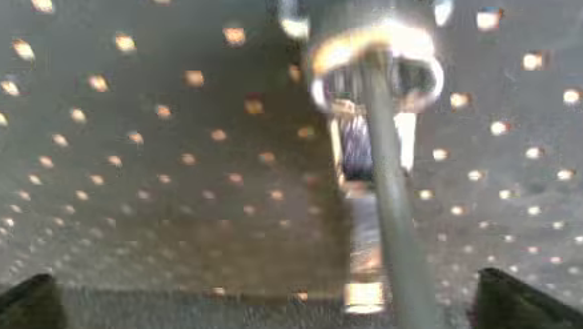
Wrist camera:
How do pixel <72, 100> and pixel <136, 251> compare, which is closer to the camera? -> pixel <72, 100>
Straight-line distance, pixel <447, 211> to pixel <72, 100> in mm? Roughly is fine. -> roughly 135 millimeters
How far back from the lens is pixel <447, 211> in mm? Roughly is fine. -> roughly 166 millimeters
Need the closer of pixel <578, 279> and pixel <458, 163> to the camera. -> pixel <458, 163>
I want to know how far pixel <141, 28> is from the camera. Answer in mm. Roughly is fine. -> roughly 97 millimeters
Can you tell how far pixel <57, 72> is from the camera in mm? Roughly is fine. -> roughly 111 millimeters
